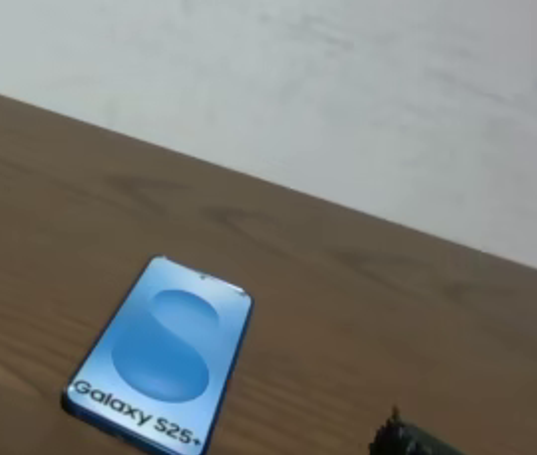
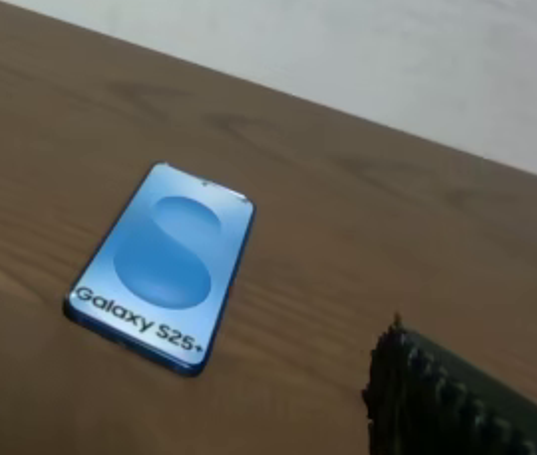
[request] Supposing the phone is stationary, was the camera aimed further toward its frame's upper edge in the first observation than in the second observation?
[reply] yes
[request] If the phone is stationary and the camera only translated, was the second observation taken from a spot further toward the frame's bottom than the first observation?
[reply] yes
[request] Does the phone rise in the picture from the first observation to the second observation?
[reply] yes
